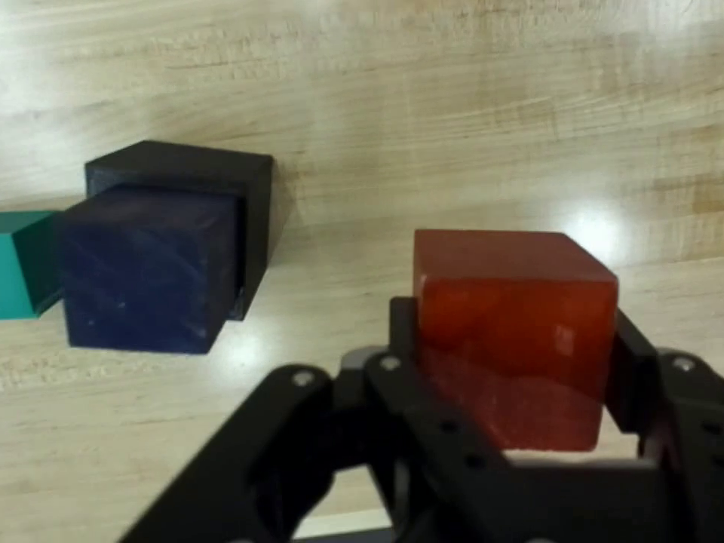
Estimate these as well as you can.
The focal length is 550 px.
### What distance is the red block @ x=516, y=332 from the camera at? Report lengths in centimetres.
Looks like 14 centimetres.

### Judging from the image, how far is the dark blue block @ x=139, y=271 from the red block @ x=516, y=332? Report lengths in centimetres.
Roughly 13 centimetres in a straight line.

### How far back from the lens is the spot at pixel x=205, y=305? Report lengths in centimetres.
Estimated at 20 centimetres.

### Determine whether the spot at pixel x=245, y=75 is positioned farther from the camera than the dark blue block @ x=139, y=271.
yes

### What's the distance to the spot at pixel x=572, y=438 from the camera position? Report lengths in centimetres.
I'd estimate 15 centimetres.

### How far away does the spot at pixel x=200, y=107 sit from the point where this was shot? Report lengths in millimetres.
Maybe 290 millimetres.

